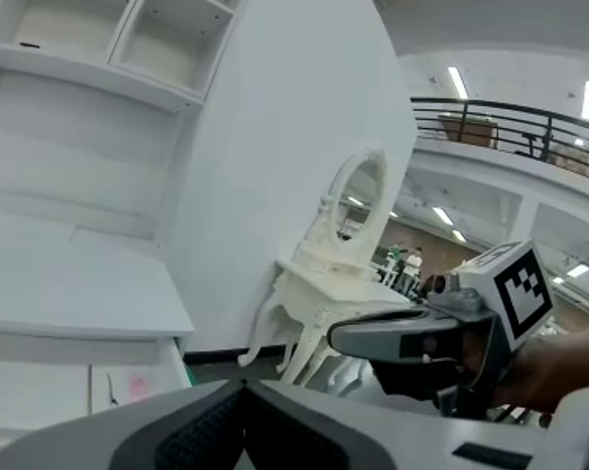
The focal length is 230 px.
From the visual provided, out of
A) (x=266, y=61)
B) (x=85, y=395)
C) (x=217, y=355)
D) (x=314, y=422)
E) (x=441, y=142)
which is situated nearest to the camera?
(x=314, y=422)

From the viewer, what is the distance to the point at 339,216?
5.455ft

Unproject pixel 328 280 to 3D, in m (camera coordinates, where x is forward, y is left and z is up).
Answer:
(1.289, -0.191, -0.243)

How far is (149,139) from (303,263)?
1003 mm

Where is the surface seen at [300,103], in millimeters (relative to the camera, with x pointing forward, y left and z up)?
(1121, -49, 644)

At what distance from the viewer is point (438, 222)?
16.444 ft

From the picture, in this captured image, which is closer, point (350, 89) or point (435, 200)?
point (350, 89)

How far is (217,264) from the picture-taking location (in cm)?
109.7

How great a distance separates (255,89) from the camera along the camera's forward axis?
952mm

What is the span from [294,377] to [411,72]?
16.436 feet

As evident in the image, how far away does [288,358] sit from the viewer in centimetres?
145.3

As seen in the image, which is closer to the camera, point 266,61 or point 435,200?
point 266,61

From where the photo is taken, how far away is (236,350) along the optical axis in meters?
1.375

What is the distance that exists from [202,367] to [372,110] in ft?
6.332

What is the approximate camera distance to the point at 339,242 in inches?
62.35

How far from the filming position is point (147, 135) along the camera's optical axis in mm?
733

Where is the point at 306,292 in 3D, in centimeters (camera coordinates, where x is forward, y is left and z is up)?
(116.2, -6.7, -28.5)

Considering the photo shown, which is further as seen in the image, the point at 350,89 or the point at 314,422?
the point at 350,89

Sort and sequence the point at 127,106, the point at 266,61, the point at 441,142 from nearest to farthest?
the point at 127,106 → the point at 266,61 → the point at 441,142

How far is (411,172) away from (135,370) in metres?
5.192

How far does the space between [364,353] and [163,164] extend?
91.0 centimetres

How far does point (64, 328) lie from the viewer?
9.91 inches

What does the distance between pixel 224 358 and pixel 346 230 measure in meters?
1.254
